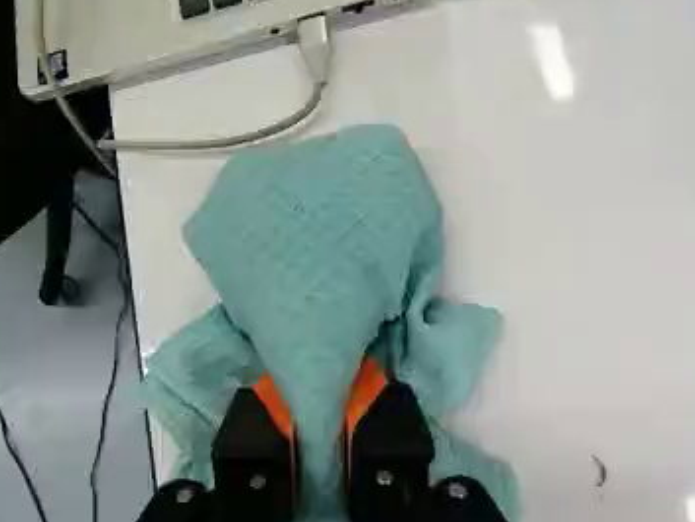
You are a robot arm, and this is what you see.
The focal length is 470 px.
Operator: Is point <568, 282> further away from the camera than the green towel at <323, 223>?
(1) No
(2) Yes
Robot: 2
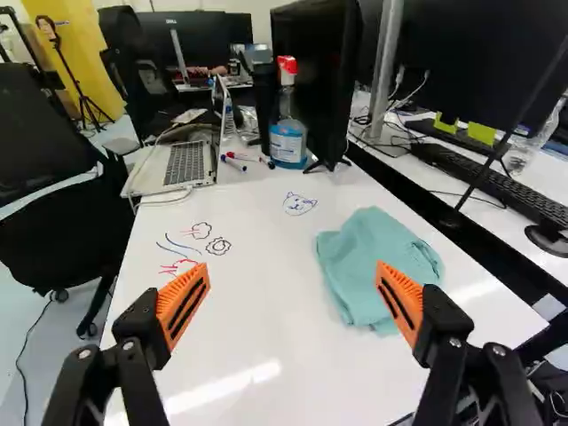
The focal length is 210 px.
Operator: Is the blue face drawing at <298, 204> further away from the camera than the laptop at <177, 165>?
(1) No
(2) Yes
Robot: 1
